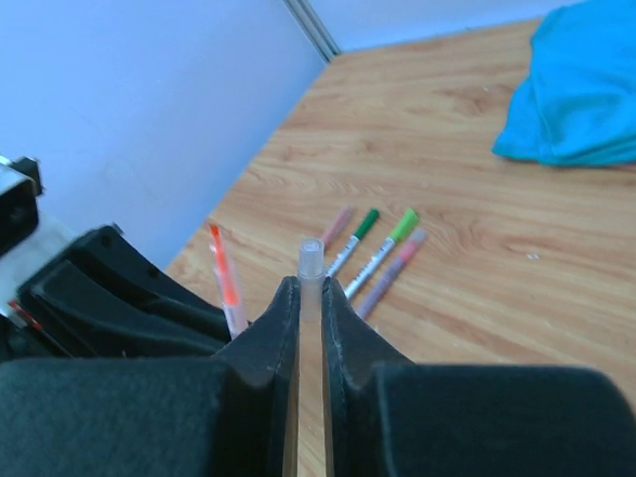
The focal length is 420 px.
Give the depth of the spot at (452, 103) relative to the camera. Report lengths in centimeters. 56.0
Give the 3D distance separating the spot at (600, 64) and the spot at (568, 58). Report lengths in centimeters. 3.3
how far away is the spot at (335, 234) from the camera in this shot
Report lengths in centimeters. 53.6
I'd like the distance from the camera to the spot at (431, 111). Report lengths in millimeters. 576
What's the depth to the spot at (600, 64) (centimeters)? 39.9
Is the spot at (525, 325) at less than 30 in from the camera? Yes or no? Yes
